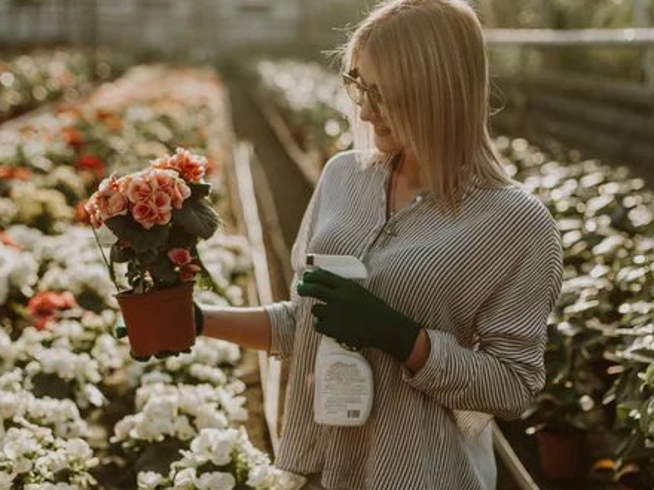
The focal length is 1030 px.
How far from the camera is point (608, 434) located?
3.60 meters

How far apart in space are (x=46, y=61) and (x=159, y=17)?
25.3m

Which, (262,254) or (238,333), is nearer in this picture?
(238,333)

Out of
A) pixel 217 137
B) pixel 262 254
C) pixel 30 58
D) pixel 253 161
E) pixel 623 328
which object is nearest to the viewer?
pixel 623 328

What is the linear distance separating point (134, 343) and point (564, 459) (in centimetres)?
183

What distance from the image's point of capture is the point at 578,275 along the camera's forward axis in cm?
389

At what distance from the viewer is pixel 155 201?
1.89 metres

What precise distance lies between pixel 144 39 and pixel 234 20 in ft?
11.6

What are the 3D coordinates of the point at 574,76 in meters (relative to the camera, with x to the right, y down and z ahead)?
(2.13, -1.45, 8.85)

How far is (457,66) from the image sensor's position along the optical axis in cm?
189

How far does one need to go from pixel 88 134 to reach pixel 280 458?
5653mm

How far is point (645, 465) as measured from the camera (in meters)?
2.80

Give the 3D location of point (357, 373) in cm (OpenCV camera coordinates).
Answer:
(5, 23, 182)

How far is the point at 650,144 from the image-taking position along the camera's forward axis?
662 centimetres

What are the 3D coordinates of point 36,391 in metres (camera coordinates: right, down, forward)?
(-0.82, 0.41, 2.89)

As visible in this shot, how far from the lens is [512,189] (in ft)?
6.51

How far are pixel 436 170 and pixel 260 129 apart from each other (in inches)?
536

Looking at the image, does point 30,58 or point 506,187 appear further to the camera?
point 30,58

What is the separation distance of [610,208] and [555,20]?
6.65 metres

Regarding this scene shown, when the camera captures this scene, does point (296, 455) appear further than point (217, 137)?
No

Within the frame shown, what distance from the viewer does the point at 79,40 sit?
100ft

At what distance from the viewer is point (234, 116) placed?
17.8m

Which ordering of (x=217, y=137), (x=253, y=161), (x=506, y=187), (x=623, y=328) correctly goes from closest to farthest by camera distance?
1. (x=506, y=187)
2. (x=623, y=328)
3. (x=217, y=137)
4. (x=253, y=161)
